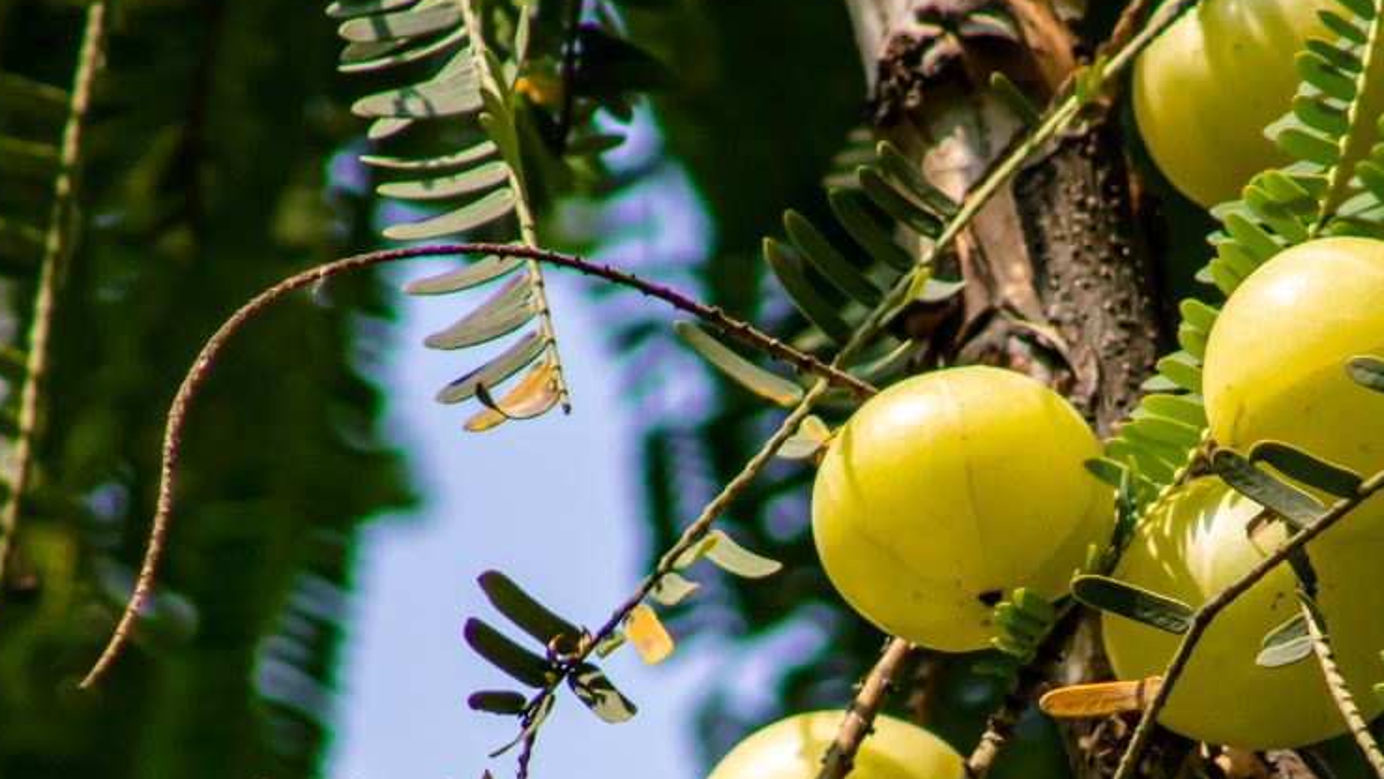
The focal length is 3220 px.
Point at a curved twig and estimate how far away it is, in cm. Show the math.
Position in the image: (373, 261)
Edges: (165, 463), (682, 291)
Apparent size = √((682 - 165)² + (463 - 291)²) = 545 px
Physical size ≈ 5.7 cm
Distance = focal length · physical size / apparent size = 3220 · 5.7 / 545 = 33.7 cm
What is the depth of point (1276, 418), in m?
0.342
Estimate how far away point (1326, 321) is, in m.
0.341
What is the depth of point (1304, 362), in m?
0.339
